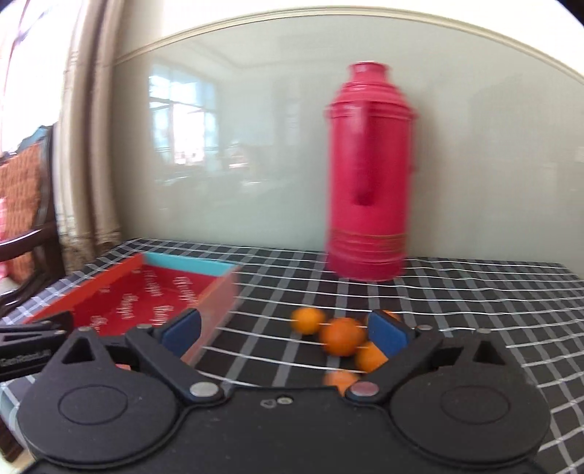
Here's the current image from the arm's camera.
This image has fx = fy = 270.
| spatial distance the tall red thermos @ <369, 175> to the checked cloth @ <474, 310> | 249 millimetres |
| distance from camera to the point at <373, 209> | 385 millimetres |
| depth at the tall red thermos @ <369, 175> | 352 millimetres |
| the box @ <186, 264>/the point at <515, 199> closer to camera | the box @ <186, 264> |
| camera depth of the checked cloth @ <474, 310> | 313 millimetres |
